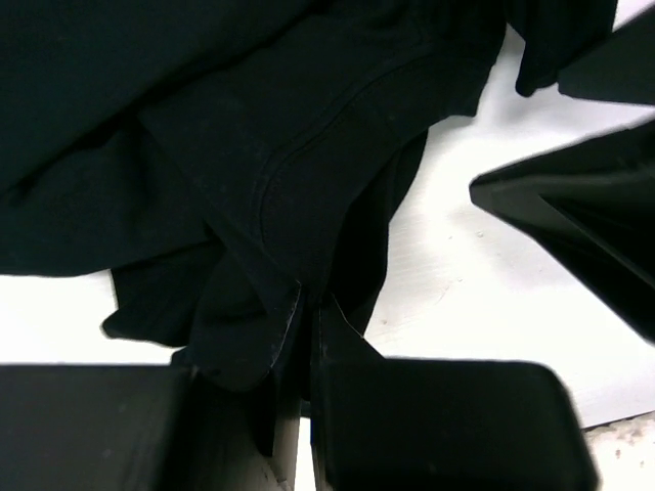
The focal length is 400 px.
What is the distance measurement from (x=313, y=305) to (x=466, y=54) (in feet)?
0.459

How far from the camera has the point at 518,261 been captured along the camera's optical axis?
225mm

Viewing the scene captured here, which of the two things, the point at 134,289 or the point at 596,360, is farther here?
the point at 596,360

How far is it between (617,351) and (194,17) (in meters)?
0.293

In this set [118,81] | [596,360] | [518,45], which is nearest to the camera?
[118,81]

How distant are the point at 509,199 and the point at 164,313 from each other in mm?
162

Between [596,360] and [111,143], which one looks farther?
[596,360]

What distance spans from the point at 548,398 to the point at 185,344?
19.3cm

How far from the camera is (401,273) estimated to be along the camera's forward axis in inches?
8.65

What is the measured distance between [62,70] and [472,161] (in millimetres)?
188

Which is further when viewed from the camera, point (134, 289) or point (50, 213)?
point (134, 289)

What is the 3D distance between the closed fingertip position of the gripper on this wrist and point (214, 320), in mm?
61

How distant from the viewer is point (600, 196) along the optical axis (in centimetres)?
10.8

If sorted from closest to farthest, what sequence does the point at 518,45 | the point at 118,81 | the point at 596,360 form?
the point at 118,81 → the point at 518,45 → the point at 596,360

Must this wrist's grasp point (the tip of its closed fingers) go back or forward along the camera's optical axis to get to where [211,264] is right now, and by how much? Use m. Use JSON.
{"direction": "forward", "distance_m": 0.054}

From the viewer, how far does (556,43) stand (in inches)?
6.38

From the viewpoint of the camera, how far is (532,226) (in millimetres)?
140

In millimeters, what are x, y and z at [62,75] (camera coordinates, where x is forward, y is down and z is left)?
(152, -68, 100)

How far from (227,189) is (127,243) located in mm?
55

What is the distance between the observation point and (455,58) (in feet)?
0.591

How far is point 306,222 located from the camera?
0.146m

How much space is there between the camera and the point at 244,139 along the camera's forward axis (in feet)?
0.501

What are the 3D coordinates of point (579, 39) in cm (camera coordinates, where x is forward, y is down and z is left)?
(15.9, -8.5, -10.3)

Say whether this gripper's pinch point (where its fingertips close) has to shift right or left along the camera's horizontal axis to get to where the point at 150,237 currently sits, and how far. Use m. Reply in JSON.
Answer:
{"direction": "left", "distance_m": 0.069}

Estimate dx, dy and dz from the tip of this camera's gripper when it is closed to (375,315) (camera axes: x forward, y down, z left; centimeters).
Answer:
(7.4, 1.9, -3.4)

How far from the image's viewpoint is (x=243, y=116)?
156 mm

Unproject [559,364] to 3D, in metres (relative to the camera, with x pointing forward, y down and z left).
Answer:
(0.244, 0.070, -0.146)
